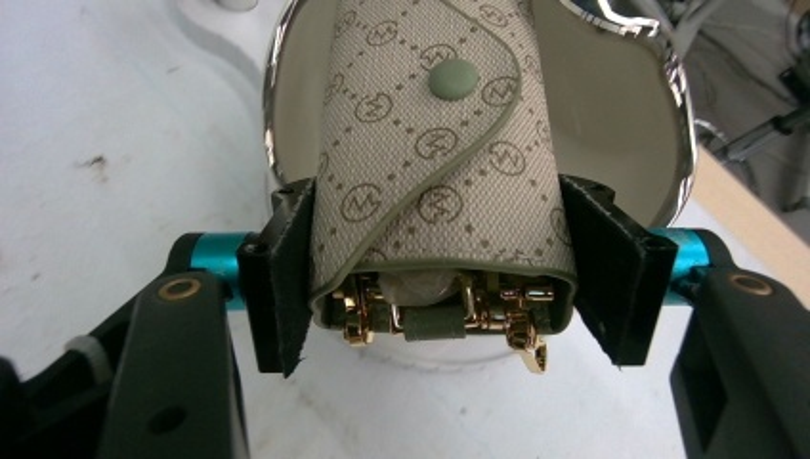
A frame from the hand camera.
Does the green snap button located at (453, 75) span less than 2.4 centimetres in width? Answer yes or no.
Yes
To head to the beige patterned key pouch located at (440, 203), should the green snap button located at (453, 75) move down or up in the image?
down
